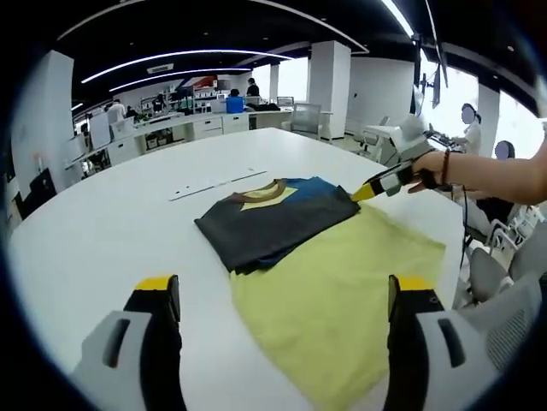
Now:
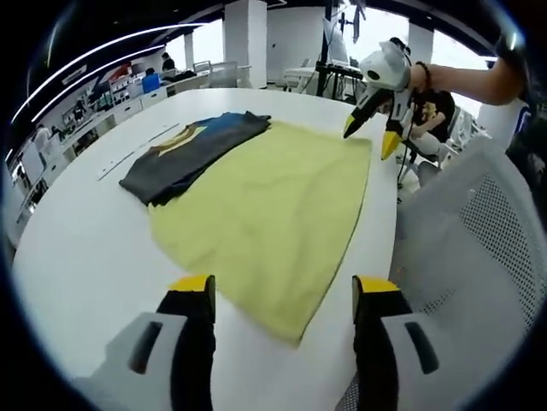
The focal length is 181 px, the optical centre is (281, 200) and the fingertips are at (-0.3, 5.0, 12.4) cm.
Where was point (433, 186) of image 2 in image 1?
[483, 312]
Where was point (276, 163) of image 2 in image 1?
[364, 262]
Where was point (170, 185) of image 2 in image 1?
[257, 259]
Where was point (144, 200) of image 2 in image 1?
[227, 264]
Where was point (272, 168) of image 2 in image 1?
[359, 267]
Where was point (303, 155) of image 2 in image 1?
[388, 257]
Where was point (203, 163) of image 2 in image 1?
[293, 240]
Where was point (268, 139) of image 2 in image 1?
[358, 227]
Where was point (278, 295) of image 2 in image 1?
[336, 391]
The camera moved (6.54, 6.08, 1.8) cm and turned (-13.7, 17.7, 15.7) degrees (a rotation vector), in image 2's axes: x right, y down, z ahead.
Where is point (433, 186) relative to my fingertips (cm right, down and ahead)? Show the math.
In image 1: (483, 312)
Lens distortion: too large to triangulate
Estimated depth: about 17.2 cm
Right of the camera: about 19.8 cm
Down from the camera: about -1.9 cm
Offset = (right, down, depth) - fingertips = (19.8, -1.9, 17.2) - (-0.3, 5.0, 12.4) = (20.1, -6.9, 4.8) cm
Between the fingers? no
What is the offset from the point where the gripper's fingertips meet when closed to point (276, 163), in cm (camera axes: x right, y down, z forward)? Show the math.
In image 1: (364, 262)
Lens distortion: too large to triangulate
Estimated depth: about 27.3 cm
Right of the camera: about -0.8 cm
Down from the camera: about -5.8 cm
Offset = (right, down, depth) - fingertips = (-0.8, -5.8, 27.3) - (-0.3, 5.0, 12.4) = (-0.5, -10.8, 14.9) cm
Between the fingers? no
